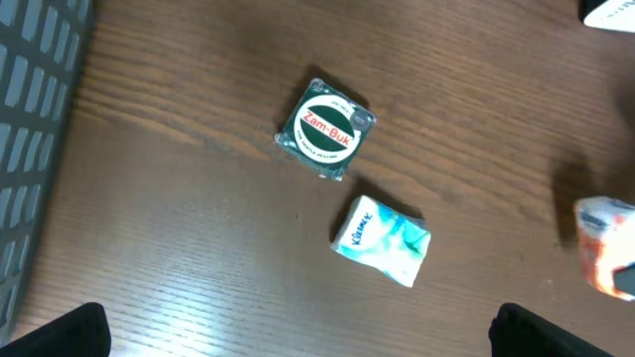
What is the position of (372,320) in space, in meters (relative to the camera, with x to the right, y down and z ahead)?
(0.049, 0.128, 0.357)

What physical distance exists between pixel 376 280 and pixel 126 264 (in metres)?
0.215

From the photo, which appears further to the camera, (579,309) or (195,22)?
(579,309)

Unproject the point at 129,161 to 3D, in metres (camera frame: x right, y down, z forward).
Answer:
(-0.155, -0.014, 0.318)

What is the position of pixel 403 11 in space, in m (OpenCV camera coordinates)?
(0.076, -0.150, 0.365)

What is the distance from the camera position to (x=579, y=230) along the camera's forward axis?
34.6 cm

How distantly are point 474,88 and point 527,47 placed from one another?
6.9cm

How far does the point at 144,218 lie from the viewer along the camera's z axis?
0.320m

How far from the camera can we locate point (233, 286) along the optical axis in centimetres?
33.4

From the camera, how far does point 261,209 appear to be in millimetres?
339

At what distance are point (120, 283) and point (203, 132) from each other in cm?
14.2

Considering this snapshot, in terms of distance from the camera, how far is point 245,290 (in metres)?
0.335

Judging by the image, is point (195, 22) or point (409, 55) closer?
point (195, 22)

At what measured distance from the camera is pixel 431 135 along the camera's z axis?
36.9cm

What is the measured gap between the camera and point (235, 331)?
0.333m

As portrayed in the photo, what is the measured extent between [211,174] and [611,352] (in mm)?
426

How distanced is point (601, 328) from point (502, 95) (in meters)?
0.251

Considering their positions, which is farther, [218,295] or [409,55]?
[409,55]

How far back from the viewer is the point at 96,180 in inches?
12.33

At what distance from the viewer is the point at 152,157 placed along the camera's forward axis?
32.2 cm

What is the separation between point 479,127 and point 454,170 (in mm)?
47
